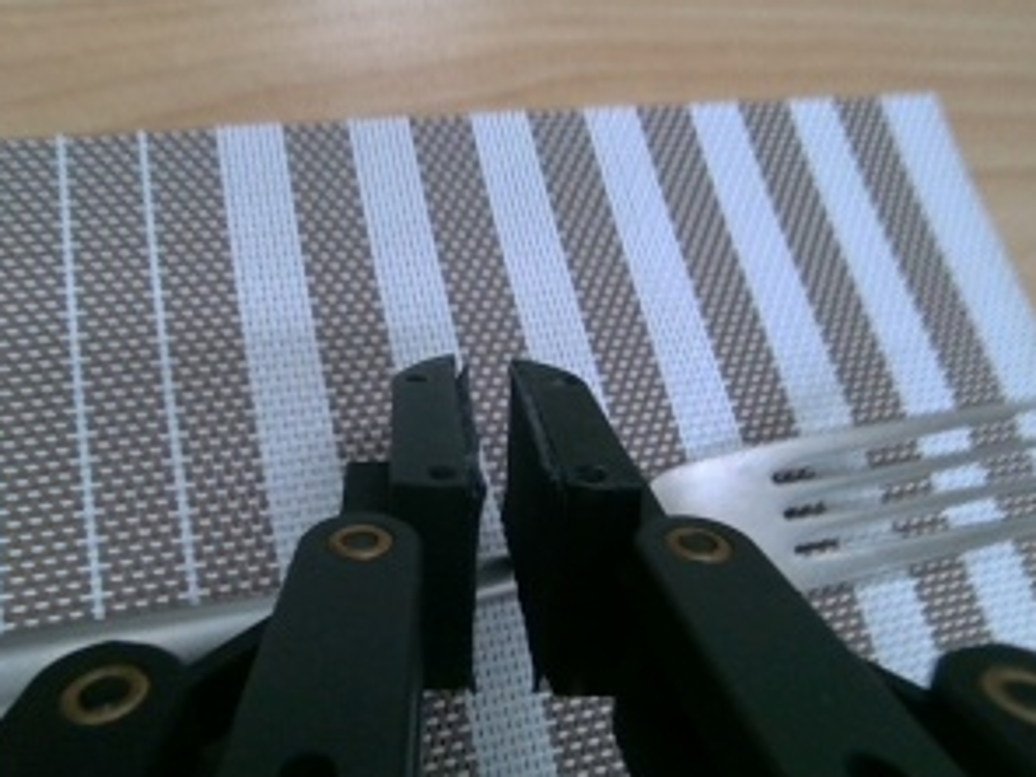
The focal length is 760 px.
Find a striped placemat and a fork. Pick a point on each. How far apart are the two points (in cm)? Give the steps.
Striped placemat: at (43, 348), depth ≈ 11.3 cm
Fork: at (799, 491), depth ≈ 12.7 cm
Gap across the image ≈ 12.3 cm
Depth gap = 12.7 - 11.3 = 1.4 cm
Straight-line distance = √(gap across the image² + depth gap²) = √(12.3² + 1.4²) = 12.4 cm
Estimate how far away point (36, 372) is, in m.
0.112
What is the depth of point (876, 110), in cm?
15.9
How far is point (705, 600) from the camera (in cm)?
6.3
